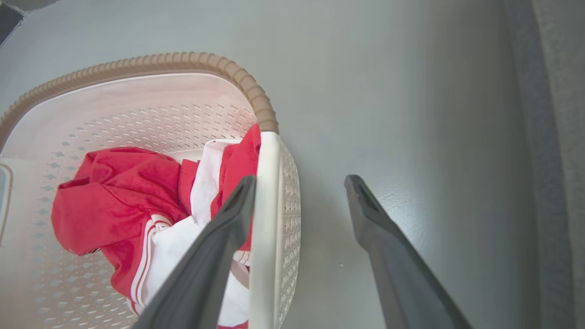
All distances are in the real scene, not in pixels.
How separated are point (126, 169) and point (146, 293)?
120mm

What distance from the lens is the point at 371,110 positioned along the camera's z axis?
0.23 metres

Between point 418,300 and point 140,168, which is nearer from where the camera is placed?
point 418,300

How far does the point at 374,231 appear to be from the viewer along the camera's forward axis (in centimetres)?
7.9

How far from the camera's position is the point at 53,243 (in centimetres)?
21.5

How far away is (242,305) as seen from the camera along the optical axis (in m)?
0.18

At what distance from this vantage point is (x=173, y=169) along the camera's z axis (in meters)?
0.23

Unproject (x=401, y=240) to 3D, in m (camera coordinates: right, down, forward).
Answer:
(0.035, 0.025, 0.073)

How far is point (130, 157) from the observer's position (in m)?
0.22

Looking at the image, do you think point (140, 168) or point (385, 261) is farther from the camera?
point (140, 168)

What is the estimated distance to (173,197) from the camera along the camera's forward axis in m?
0.23

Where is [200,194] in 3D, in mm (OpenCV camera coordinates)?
(-84, 28, 200)

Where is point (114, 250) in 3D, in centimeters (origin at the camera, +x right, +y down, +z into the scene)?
(-17.9, 8.7, 21.5)

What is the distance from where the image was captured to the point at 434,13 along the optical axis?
236mm

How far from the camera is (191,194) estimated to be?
20.4 centimetres

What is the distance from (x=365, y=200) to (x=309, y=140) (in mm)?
149

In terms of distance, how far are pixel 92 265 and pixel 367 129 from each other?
33.2cm

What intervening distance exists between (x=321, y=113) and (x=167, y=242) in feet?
0.63

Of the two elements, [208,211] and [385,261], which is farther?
[208,211]

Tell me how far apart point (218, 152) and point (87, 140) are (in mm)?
139

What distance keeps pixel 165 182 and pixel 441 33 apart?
328mm
